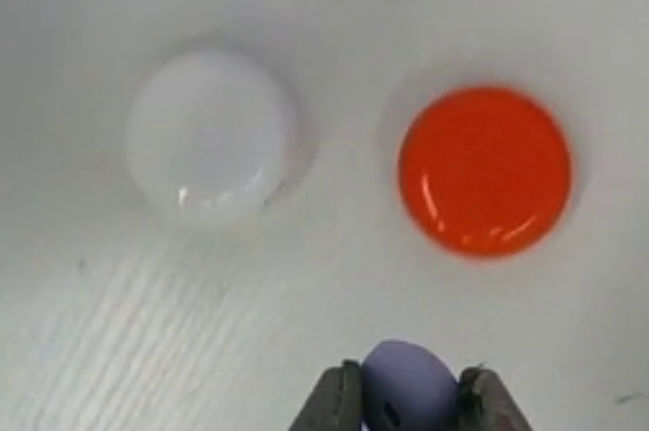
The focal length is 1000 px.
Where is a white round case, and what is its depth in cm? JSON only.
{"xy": [216, 134], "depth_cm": 27.6}
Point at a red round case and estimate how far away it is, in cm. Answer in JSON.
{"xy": [486, 170], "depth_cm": 27.5}
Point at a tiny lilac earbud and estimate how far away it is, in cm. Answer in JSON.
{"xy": [406, 396], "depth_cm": 13.7}
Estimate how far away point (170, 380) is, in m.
0.29
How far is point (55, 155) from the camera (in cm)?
29.6
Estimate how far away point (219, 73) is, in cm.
27.8
